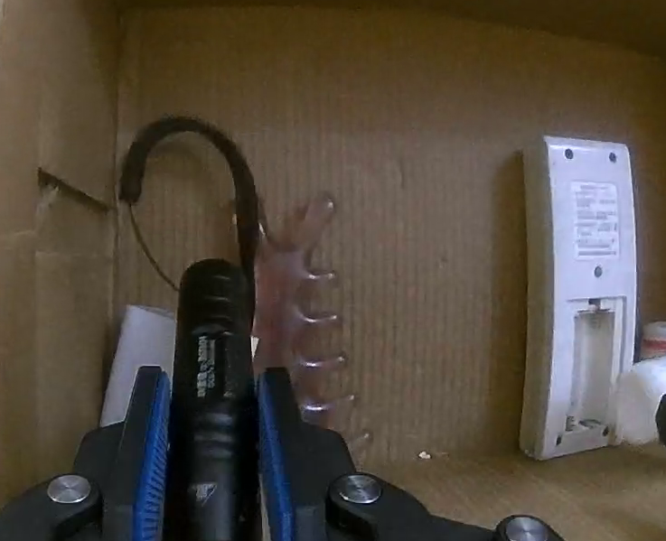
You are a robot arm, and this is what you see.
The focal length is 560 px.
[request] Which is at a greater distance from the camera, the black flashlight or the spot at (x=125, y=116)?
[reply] The spot at (x=125, y=116)
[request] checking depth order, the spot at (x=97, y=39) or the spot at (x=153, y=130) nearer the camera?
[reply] The spot at (x=97, y=39)
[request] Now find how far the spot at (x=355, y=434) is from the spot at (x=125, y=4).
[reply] 0.178 m
